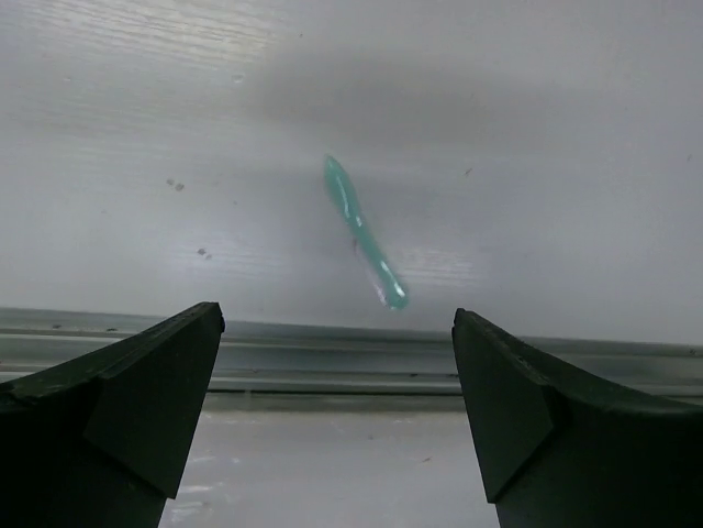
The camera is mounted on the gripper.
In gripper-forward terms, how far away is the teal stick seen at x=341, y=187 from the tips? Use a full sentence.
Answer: The gripper's remaining advance to be level with the teal stick seen at x=341, y=187 is 108 mm.
